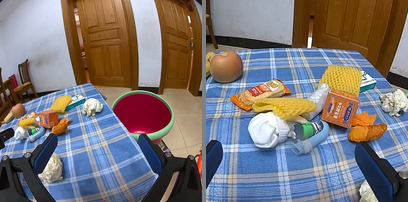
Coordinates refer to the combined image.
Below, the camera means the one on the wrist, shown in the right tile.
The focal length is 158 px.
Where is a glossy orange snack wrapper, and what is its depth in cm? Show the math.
Pixel: (261, 93)
Opposite edges: (236, 104), (284, 85)
Span in pixels = √((284 - 236)² + (104 - 85)²) = 52 px
Actual span ≈ 9.5 cm
Depth = focal length · actual span / span in pixels = 158 · 9.5 / 52 = 28.9 cm
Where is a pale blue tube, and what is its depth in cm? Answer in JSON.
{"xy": [312, 138], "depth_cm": 21.0}
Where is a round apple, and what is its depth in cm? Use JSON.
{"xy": [226, 67], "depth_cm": 28.8}
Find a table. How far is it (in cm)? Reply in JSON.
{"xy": [266, 183], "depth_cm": 17.4}
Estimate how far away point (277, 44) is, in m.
1.556
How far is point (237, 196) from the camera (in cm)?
15.6
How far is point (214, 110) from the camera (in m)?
0.259
